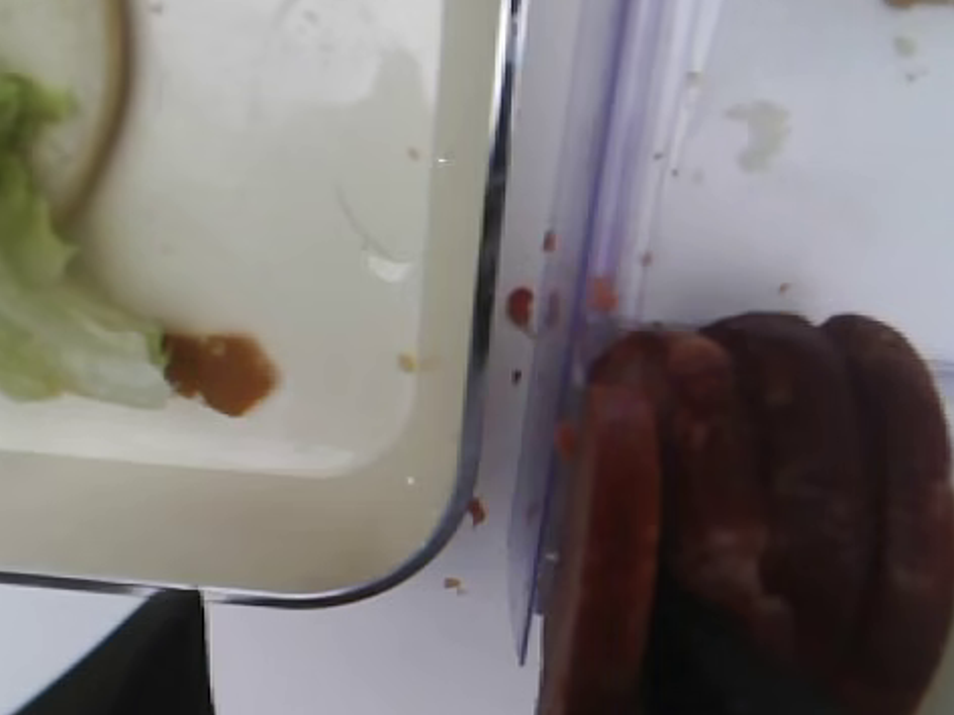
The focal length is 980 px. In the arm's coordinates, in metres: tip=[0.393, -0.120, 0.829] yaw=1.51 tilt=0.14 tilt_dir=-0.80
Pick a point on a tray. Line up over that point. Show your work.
Tray: at (344, 205)
Where the gripper would land: (451, 494)
Offset right in the image ≈ -0.018 m
Offset up in the image ≈ 0.039 m
Image right, in the arm's axes = (cos(yaw), sin(yaw)) = (cos(1.51), sin(1.51)) = (0.061, 0.998)
Image up, in the arm's axes = (-sin(yaw), cos(yaw)) = (-0.998, 0.061)
Move = offset right × image right + offset up × image up = -0.018 × (0.061, 0.998) + 0.039 × (-0.998, 0.061) = (-0.040, -0.016) m
New position = tip + move = (0.393, -0.120) + (-0.040, -0.016) = (0.353, -0.136) m
Distance to move = √((-0.040)² + (-0.016)²) = 0.043 m
Lined up before moving (within 0.02 m)? 0.043 ≥ 0.02, so no
